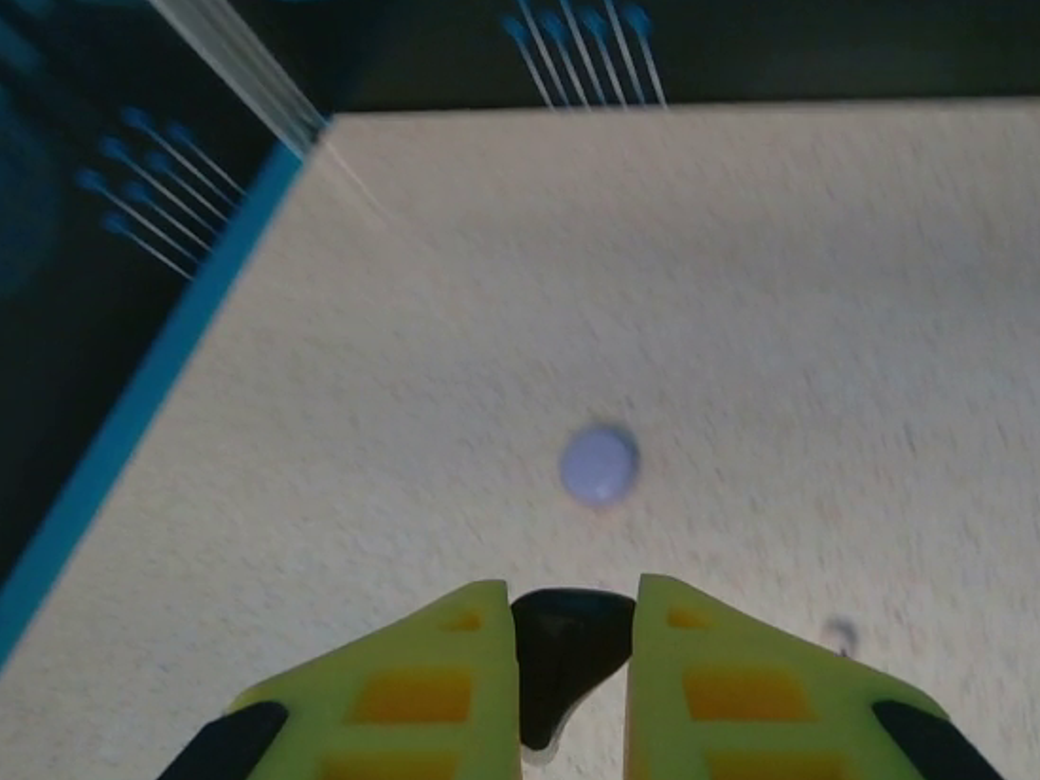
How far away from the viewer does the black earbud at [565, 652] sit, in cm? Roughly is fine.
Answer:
Somewhere near 8 cm.
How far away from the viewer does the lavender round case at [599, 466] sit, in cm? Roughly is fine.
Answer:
Somewhere near 46 cm.
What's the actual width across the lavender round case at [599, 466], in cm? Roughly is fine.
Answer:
About 5 cm across.
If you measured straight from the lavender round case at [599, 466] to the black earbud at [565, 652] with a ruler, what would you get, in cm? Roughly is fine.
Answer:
That's roughly 38 cm.
